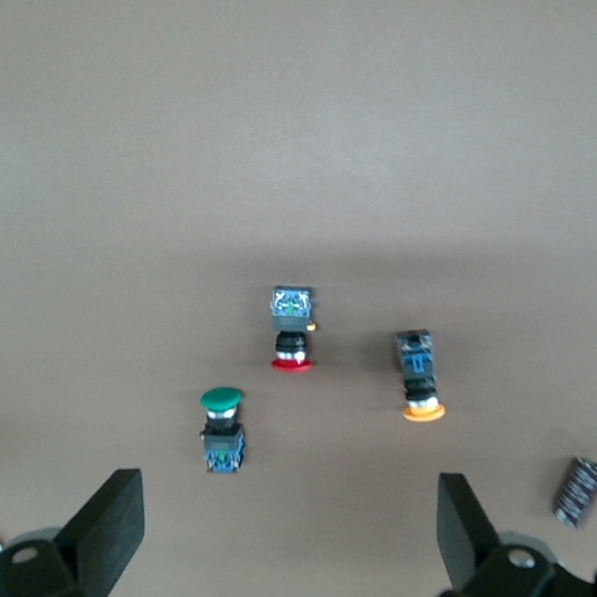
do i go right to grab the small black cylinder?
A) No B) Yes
B)
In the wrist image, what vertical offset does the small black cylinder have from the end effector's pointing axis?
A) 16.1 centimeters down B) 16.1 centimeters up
A)
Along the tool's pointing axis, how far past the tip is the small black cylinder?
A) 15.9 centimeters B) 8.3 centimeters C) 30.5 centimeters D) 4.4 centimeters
C)
